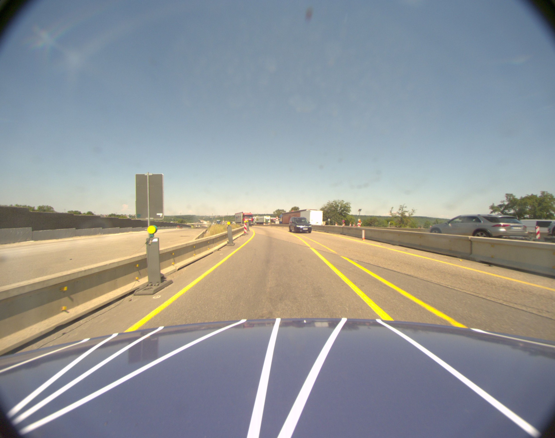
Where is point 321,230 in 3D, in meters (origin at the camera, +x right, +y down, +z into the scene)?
(5.30, 1.10, 23.79)

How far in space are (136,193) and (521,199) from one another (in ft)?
237

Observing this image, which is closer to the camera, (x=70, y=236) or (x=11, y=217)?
(x=11, y=217)

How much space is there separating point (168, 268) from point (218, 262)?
215 centimetres

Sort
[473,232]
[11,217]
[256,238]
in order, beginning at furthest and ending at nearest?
[11,217]
[256,238]
[473,232]

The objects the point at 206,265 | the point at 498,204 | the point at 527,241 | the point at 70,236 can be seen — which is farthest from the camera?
the point at 498,204

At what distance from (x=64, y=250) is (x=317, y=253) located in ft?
75.5

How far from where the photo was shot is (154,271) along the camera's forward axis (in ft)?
14.5

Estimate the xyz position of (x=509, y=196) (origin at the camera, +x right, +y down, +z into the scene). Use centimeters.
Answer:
(5423, -575, 4575)

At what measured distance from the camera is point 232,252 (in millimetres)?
10203

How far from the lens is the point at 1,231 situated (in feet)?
82.5

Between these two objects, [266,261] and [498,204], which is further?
[498,204]

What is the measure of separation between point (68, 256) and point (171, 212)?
36.8 ft

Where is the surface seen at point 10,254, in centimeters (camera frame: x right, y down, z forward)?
(-2178, 268, 1582)

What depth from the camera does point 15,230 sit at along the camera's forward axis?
88.5 ft

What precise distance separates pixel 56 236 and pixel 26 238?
234 inches

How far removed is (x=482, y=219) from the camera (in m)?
12.6

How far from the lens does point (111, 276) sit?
384 cm

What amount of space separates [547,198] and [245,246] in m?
67.9

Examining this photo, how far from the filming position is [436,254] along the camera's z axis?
784cm

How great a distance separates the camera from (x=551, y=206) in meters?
40.1

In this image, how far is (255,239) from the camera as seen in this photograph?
52.3 feet

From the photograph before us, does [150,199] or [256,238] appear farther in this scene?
[256,238]
